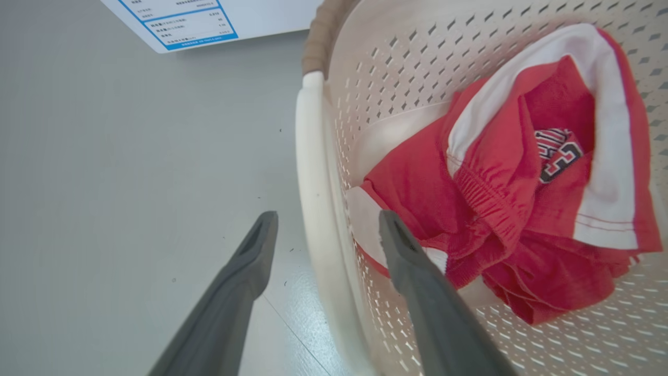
From where this photo was taken, how far away is the red shirt seen at (496, 177)?
Approximately 136 millimetres
How far off is the spot at pixel (582, 197) from whoever took this picture?
Approximately 145 millimetres
The spot at pixel (552, 308) — depth?
Approximately 159 millimetres
What distance separates the spot at pixel (562, 101) from the camera?
Approximately 163 millimetres
How far does the camera sit from the spot at pixel (484, 64)?
Approximately 181 millimetres
So how far away from us is the spot at pixel (518, 288) in this picture?
Approximately 169 millimetres
the camera and the spot at pixel (577, 89) more than 280 millimetres apart? Answer yes or no.
No
